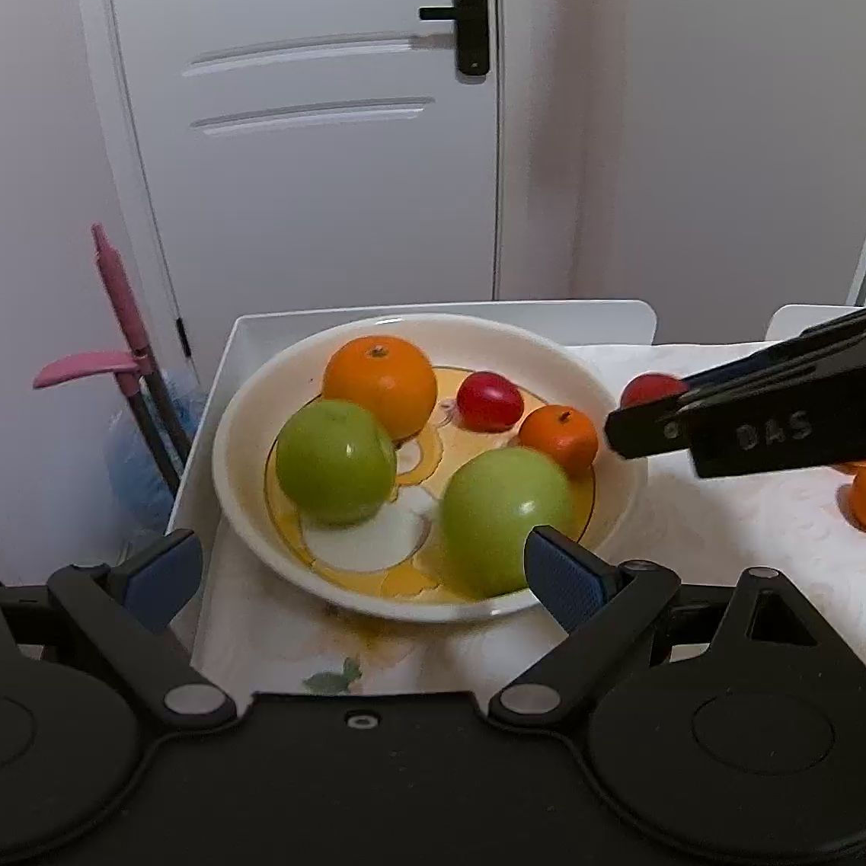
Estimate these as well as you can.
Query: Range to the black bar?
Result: Approximately 9.9 cm
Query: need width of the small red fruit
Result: Approximately 3.6 cm
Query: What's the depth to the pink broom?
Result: Approximately 43.0 cm
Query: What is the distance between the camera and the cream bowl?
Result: Approximately 28.5 cm
